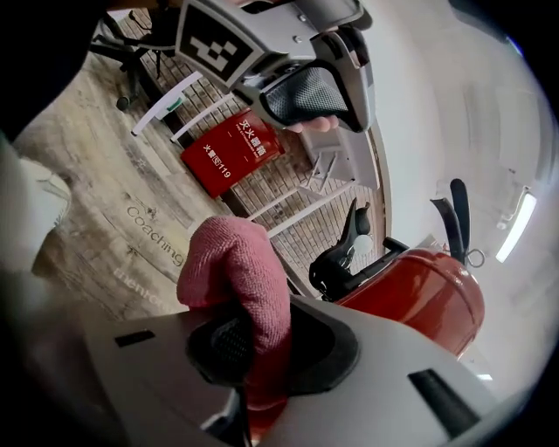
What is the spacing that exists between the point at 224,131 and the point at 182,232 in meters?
0.576

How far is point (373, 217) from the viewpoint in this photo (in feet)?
4.347

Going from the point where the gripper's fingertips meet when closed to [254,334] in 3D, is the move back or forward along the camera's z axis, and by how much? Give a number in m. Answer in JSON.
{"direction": "back", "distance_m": 0.039}

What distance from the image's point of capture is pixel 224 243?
0.074 metres

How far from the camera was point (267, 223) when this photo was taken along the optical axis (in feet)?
3.655

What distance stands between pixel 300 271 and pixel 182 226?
1.328 m

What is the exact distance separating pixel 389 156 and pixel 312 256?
126.1 cm

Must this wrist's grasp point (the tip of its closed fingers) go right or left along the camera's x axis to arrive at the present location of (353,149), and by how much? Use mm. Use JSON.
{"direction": "right", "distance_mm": 331}

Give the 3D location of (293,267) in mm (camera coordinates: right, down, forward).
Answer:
(176, 446, 1414)

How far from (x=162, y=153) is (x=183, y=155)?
0.148 m

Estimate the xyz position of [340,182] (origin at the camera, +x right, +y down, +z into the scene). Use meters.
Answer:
(0.549, -0.399, 1.066)

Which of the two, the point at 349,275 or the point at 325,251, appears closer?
the point at 349,275

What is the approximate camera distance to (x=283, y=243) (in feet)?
4.049

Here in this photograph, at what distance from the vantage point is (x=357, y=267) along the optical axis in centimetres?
167.4

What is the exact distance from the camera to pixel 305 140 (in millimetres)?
765

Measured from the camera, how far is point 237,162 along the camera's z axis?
2.234 feet

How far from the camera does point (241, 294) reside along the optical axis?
0.069 meters

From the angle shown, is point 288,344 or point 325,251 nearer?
point 288,344

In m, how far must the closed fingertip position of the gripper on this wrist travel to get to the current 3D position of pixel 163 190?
0.507

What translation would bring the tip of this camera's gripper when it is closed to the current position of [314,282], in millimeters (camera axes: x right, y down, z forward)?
(244, 309, 706)

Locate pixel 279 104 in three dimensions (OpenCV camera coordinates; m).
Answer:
(0.001, -0.106, 0.090)

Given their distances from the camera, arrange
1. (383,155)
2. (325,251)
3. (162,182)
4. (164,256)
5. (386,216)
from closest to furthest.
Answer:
(164,256) → (162,182) → (325,251) → (383,155) → (386,216)

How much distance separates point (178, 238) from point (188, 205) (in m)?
0.193

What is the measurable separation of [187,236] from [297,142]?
91.2cm

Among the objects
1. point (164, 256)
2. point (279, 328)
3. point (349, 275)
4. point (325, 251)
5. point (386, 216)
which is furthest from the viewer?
point (386, 216)

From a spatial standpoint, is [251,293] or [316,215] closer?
[251,293]

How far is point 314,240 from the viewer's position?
1298 mm
